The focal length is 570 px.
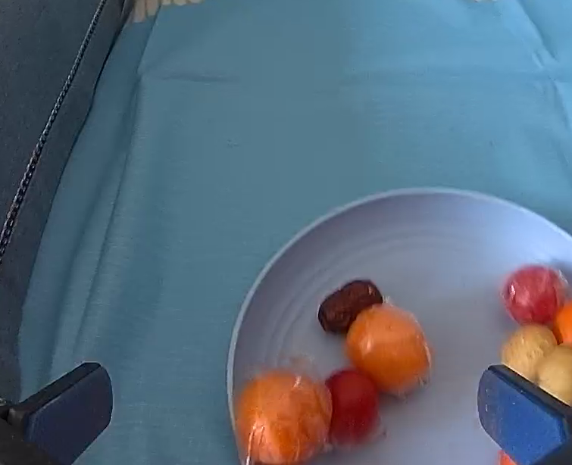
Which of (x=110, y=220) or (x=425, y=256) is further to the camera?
(x=110, y=220)

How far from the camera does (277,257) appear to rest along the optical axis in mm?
272

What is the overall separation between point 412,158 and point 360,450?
183 mm

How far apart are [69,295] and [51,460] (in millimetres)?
220

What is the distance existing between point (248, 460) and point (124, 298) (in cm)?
11.4

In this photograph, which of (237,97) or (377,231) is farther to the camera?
(237,97)

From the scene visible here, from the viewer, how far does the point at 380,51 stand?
40.2 centimetres

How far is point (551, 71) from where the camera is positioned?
379mm

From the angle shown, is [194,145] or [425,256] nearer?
[425,256]

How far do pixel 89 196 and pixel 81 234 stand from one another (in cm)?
3.1

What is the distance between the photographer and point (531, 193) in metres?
0.321

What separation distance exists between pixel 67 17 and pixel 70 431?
0.336 m

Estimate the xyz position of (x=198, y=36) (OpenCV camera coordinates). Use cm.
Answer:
(-6.9, -15.3, 42.1)

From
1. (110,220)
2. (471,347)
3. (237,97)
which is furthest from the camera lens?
(237,97)

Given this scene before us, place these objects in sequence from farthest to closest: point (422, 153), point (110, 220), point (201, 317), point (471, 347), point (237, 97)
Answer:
1. point (237, 97)
2. point (422, 153)
3. point (110, 220)
4. point (201, 317)
5. point (471, 347)

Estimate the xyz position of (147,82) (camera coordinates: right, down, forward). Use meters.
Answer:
(-0.099, -0.107, 0.386)

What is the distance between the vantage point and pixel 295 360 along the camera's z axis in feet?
0.840

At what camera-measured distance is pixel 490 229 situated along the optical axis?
28.4 centimetres

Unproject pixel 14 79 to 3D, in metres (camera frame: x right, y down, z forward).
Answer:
(-0.160, -0.090, 0.297)

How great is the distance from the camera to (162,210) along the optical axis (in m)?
0.317

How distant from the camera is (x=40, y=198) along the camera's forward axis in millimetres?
316

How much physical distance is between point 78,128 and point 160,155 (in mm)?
78

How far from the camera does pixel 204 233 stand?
311 mm
